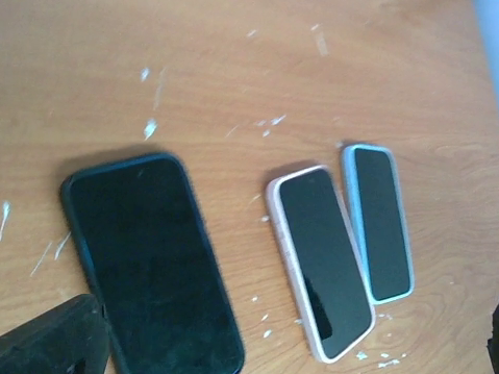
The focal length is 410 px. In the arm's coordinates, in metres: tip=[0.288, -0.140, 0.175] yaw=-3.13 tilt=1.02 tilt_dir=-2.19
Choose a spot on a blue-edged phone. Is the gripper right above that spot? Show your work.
Blue-edged phone: pixel (371, 169)
Spot straight below the gripper: (73, 311)
Error right in the picture ≈ 0.249 m
Error up in the picture ≈ 0.134 m
Picture right, in the arm's axes = (cos(yaw), sin(yaw)) = (cos(-3.13), sin(-3.13)) = (-1.000, -0.012)
Picture up, in the arm's axes = (-sin(yaw), cos(yaw)) = (0.012, -1.000)
Move = error right · picture right + error up · picture up = 0.249 · (-1.000, -0.012) + 0.134 · (0.012, -1.000) = (-0.247, -0.137) m
Target = tip + move = (0.288, -0.140) + (-0.247, -0.137) = (0.041, -0.277) m
Length of the move = √((-0.247)² + (-0.137)²) = 0.282 m
Lined up (within 0.02 m)? 0.282 ≥ 0.02, so no
